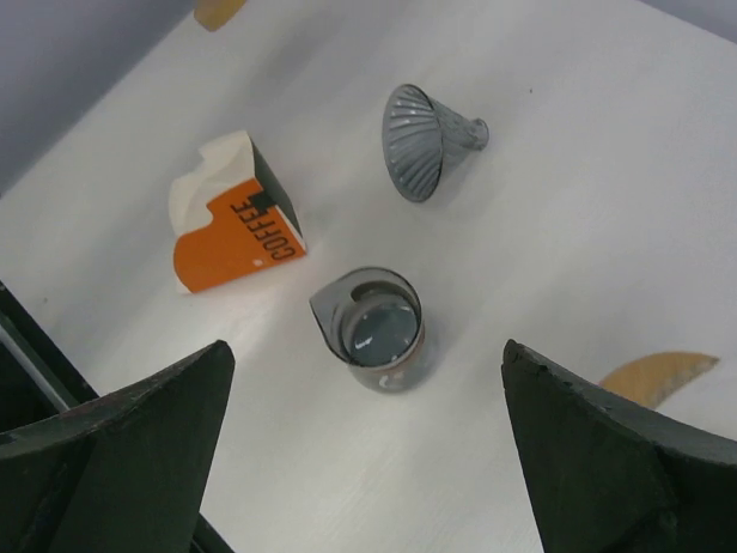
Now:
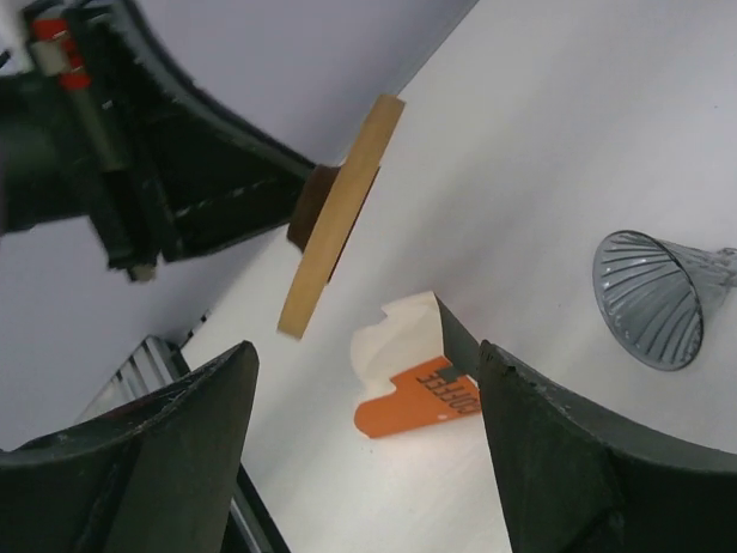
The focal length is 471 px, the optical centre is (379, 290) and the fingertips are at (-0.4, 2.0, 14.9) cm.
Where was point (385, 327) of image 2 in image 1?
[202, 171]
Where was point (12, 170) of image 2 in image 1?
out of view
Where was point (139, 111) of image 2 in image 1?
out of view
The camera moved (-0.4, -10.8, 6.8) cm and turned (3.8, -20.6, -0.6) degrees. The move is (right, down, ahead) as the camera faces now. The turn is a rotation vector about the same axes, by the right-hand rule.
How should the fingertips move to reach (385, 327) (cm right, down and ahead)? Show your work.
Same point in image 1: (202, 171)
Lens distortion: small
Corrected for the turn = (202, 171) rotated by (-3.8, 20.6, 0.6) degrees = (381, 210)
Disparity in y = 210 − 327 = -117 px
Pixels from centre = 210 − 290 = -80 px
Depth = (focal length × move down − pixels from centre × move ahead) / disparity = (471 × (-10.8) − (-80) × 6.8) / (-117) = (-5086.8 − (-544)) / (-117) = -4542.8 / (-117) = 38.8 cm
Right of the camera = (x − centre x) × depth / focal length = (385 − 379) × 38.8 / 471 = 0.5 cm
Down from the camera = (y − centre y) × depth / focal length = (327 − 290) × 38.8 / 471 = 3.0 cm
Offset = (right, down, depth) − fingertips = (0.5, 3.0, 38.8) − (-0.4, 2.0, 14.9) = (0.9, 1.0, 23.9) cm
Between the fingers? no
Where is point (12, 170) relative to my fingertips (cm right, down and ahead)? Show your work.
Same point in image 1: out of view, so can't triangulate
Depth ≈ 16.2 cm
Right of the camera ≈ -12.8 cm
Down from the camera ≈ -4.2 cm
Offset = (right, down, depth) − fingertips = (-12.8, -4.2, 16.2) − (-0.4, 2.0, 14.9) = (-12.4, -6.2, 1.3) cm
Between the fingers? no
